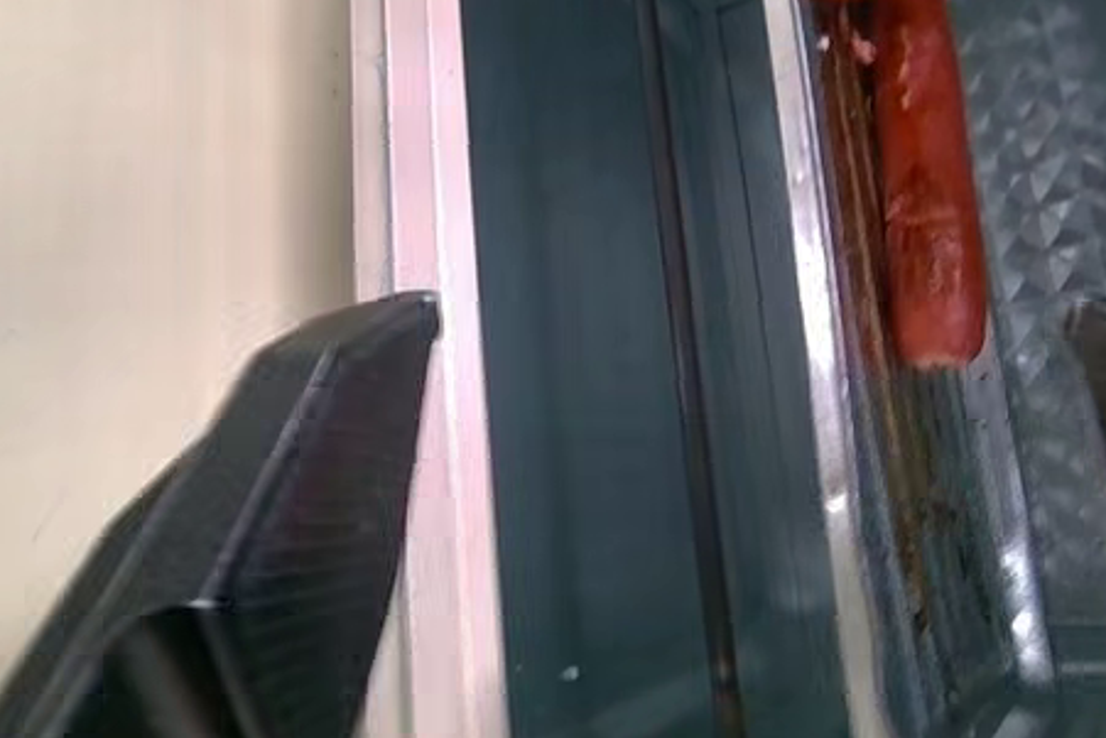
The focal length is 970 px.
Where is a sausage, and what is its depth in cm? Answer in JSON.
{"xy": [920, 109], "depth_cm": 18.6}
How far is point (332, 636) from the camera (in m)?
0.07
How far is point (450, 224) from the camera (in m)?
0.16
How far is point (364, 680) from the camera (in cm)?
7.4
